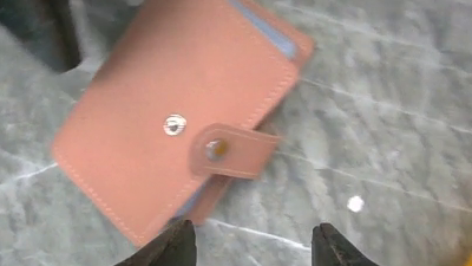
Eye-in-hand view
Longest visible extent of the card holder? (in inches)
5 in

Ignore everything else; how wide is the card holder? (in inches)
3 in

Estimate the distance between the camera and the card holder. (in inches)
8 in

